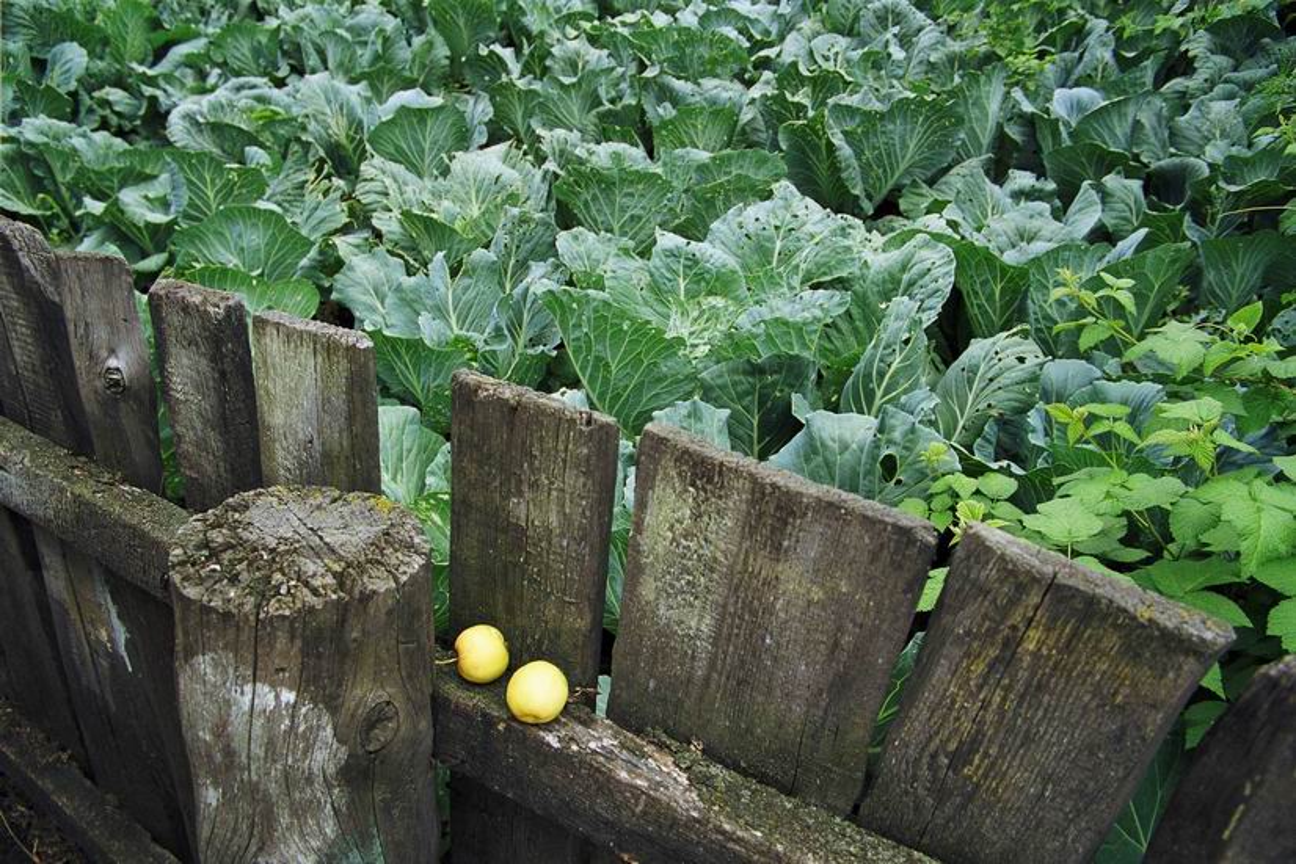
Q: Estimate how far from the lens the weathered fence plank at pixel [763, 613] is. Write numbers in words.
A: Eighty-four centimetres.
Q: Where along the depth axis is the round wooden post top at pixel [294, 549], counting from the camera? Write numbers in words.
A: Eighty-eight centimetres.
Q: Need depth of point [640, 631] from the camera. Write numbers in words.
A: Ninety-one centimetres.
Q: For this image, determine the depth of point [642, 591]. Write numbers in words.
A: Eighty-nine centimetres.
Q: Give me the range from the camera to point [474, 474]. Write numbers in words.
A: Ninety-two centimetres.
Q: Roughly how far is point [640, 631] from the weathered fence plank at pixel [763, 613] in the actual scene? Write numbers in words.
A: Eleven centimetres.
